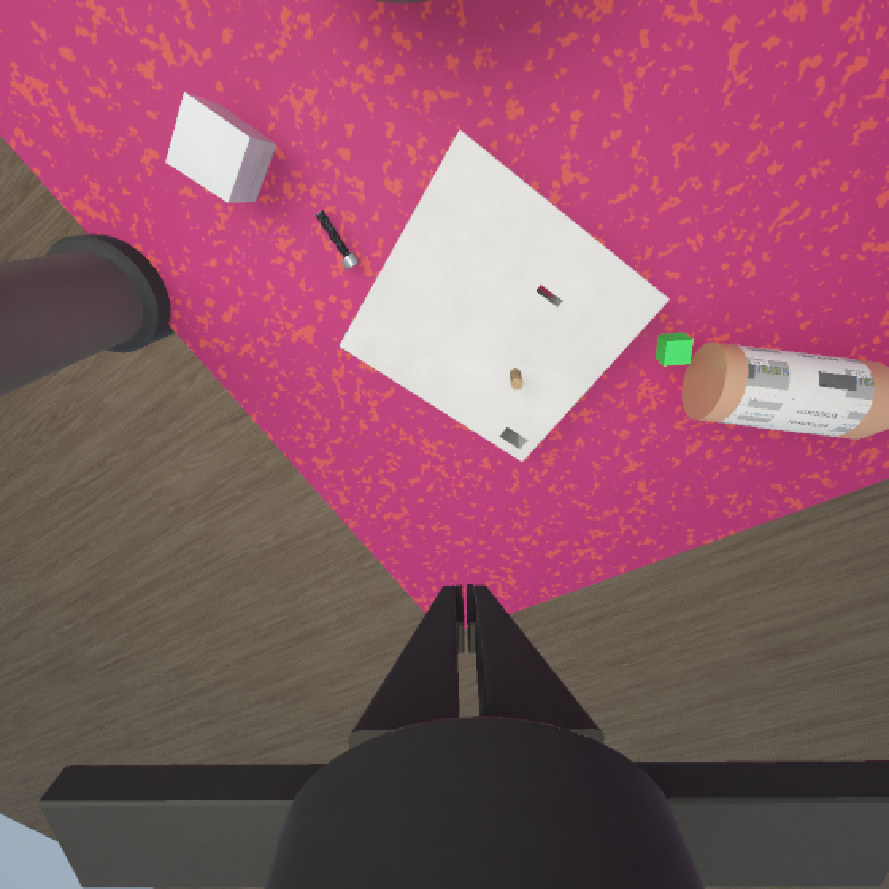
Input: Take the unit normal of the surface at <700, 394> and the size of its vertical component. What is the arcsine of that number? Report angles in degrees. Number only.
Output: 0
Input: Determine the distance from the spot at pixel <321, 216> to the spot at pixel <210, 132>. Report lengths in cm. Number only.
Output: 7.8
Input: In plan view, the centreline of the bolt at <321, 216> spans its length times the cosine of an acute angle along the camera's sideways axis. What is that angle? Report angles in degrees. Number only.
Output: 59
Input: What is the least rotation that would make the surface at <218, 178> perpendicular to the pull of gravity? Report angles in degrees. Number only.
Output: 0
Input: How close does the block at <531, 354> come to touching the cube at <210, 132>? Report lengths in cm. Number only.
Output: 10.4
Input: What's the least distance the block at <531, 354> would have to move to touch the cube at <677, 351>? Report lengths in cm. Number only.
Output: 2.7
